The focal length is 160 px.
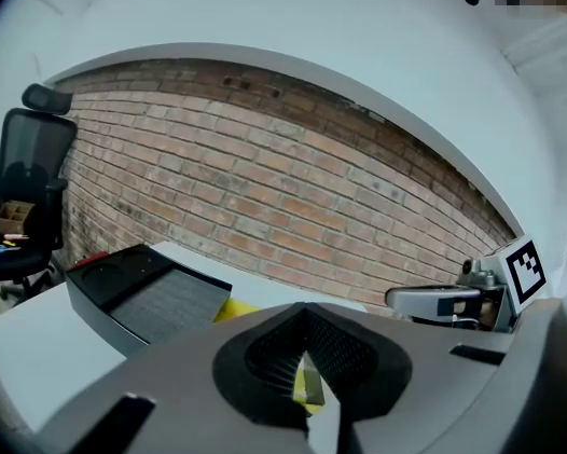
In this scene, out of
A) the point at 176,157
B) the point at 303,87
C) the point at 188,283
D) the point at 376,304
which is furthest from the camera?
the point at 376,304

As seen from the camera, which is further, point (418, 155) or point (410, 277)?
point (410, 277)

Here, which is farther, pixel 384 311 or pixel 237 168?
pixel 384 311

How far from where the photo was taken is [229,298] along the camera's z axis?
34.0 centimetres

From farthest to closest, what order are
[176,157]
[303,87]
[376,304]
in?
[376,304] > [176,157] > [303,87]

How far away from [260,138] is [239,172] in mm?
130

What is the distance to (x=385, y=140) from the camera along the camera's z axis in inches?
18.89

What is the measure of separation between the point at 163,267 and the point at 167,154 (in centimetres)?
45.0

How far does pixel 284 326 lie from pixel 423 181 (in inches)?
28.64

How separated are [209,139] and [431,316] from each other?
685mm

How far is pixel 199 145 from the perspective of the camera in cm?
51.1

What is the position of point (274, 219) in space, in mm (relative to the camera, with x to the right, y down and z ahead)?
(-31, -25, 540)

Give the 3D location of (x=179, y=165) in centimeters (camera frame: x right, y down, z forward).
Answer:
(-37.7, -21.7, 52.2)

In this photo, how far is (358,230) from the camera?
0.535 metres

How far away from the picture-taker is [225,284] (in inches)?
13.35

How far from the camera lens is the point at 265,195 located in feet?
1.736

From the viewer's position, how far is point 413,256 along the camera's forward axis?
0.542m

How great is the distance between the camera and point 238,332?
0.065 m

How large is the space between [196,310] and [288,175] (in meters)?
0.441

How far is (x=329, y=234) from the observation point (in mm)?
541

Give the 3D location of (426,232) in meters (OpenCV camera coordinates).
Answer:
(0.587, 0.025, 0.525)

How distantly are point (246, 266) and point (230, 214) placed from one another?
0.630 feet

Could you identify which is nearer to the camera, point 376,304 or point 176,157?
point 176,157
